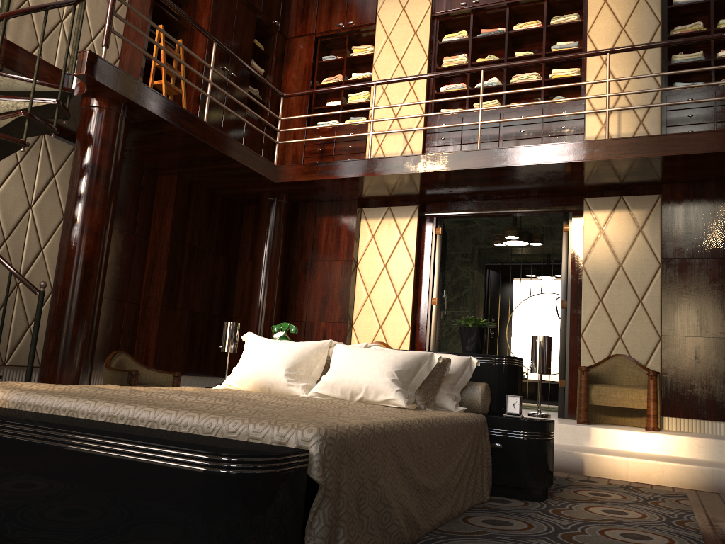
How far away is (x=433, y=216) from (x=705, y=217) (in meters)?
2.31

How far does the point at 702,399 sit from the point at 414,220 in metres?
2.82

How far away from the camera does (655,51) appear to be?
5337 millimetres

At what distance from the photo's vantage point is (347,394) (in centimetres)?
270

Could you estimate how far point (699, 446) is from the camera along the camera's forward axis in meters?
4.05

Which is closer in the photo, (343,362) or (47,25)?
(343,362)

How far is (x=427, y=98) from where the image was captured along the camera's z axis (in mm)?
6241

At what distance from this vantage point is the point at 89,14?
5.19 meters

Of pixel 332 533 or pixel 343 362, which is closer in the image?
pixel 332 533

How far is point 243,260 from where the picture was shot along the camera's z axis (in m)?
6.62

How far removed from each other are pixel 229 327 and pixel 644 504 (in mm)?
2393

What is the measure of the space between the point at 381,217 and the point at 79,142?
2870 mm

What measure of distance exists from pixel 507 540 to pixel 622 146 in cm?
341

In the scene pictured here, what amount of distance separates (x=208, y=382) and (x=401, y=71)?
12.0 ft

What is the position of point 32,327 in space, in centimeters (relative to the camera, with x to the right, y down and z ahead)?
(-248, 42, 472)

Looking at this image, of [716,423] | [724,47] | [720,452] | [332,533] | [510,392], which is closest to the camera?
[332,533]

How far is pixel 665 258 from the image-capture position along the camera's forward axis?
4929mm

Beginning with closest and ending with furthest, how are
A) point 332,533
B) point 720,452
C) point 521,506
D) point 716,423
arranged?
point 332,533
point 521,506
point 720,452
point 716,423

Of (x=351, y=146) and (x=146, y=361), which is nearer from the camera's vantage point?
(x=146, y=361)

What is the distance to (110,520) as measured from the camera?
4.47 feet

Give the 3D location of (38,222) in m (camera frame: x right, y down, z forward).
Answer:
(-2.45, -0.37, 4.76)

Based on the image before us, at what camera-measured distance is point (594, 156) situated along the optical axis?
4.66 m

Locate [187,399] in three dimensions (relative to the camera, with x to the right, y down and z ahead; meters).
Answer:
(-0.57, 0.41, 2.03)
